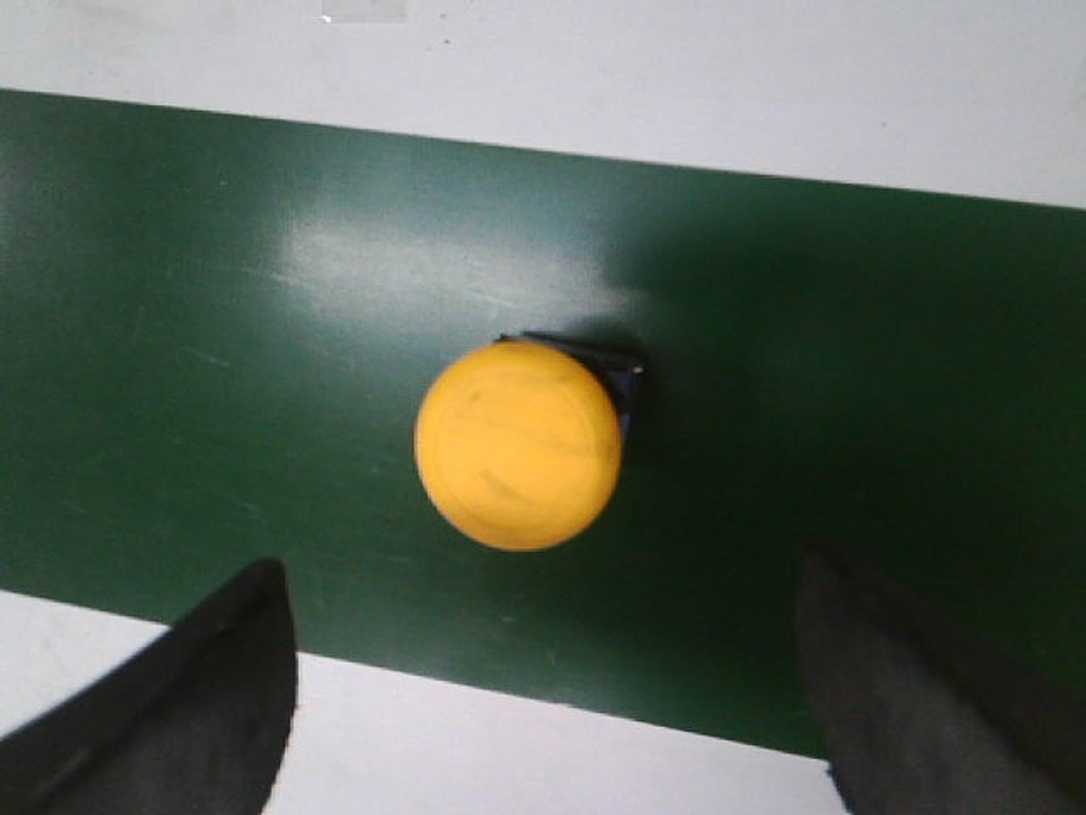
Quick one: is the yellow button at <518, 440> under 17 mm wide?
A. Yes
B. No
B
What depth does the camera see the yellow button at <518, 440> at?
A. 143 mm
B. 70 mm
A
